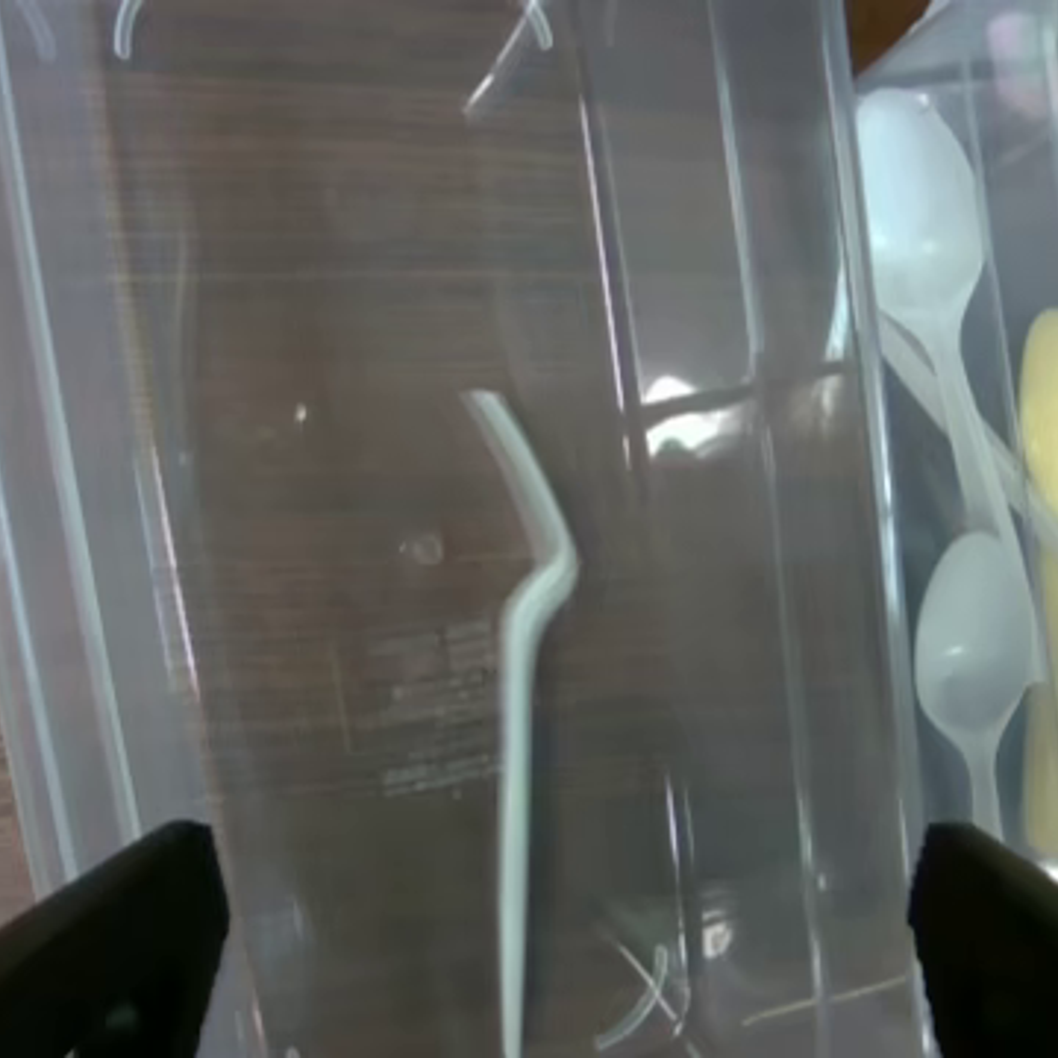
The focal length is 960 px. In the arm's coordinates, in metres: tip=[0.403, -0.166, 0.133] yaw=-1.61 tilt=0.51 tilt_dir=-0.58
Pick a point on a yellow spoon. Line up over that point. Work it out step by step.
Yellow spoon: pixel (1056, 424)
Where the gripper would land: (409, 651)
Gap right in the image ≈ 0.182 m
Gap up in the image ≈ 0.061 m
Image right, in the arm's axes = (cos(yaw), sin(yaw)) = (cos(-1.61), sin(-1.61)) = (-0.039, -0.999)
Image up, in the arm's axes = (-sin(yaw), cos(yaw)) = (0.999, -0.039)
Move = gap right · image right + gap up · image up = 0.182 · (-0.039, -0.999) + 0.061 · (0.999, -0.039) = (0.054, -0.184) m
Target = tip + move = (0.403, -0.166) + (0.054, -0.184) = (0.457, -0.350) m
Length of the move = √(0.054² + (-0.184)²) = 0.192 m
Lined up before the move (within 0.02 m)? 0.192 ≥ 0.02, so no
